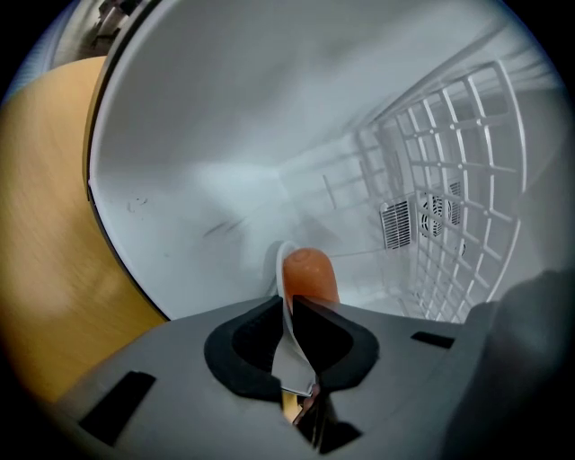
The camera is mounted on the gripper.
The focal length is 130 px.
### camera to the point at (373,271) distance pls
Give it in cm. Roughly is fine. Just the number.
26

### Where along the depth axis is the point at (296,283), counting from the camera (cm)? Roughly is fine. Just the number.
12

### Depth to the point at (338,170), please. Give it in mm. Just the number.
194

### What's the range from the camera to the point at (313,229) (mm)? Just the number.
241

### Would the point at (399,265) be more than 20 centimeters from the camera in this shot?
Yep.

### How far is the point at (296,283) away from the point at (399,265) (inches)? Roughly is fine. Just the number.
10

